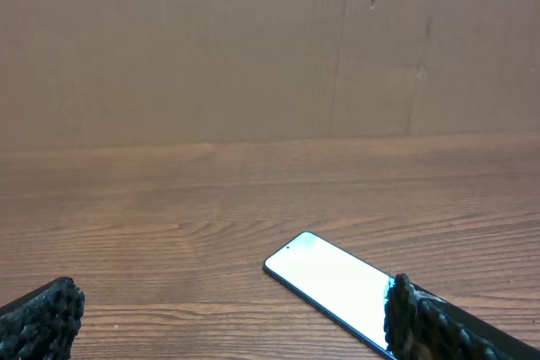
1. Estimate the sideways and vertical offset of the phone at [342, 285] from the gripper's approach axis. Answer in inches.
Right by 3.9 in and down by 6.0 in
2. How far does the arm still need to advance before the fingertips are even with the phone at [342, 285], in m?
0.161 m
